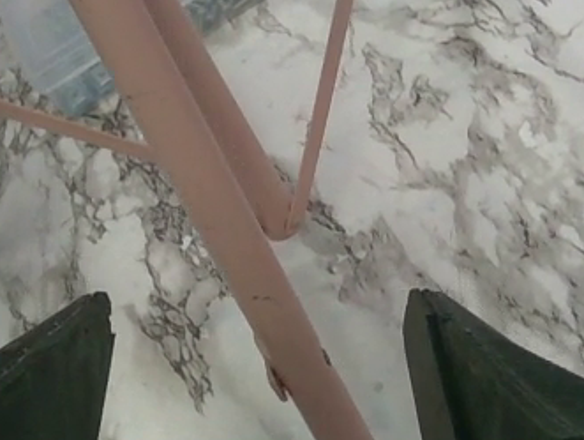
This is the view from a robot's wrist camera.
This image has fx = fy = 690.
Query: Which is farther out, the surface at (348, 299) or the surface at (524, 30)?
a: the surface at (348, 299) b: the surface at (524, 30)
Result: b
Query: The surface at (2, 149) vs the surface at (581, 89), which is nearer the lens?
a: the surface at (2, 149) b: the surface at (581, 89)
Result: b
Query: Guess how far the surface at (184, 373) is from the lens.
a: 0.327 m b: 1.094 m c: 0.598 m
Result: a
